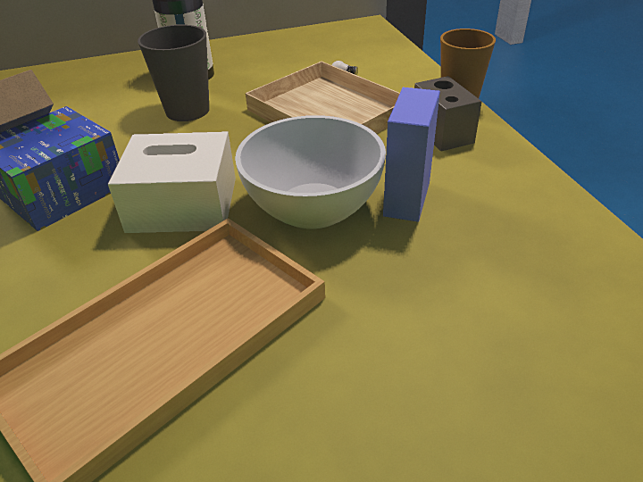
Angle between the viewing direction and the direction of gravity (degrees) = 49°
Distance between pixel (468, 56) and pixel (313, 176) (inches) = 10 inches
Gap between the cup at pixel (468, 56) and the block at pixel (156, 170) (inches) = 12 inches
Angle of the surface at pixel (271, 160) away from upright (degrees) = 28°
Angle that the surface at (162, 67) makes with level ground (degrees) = 83°
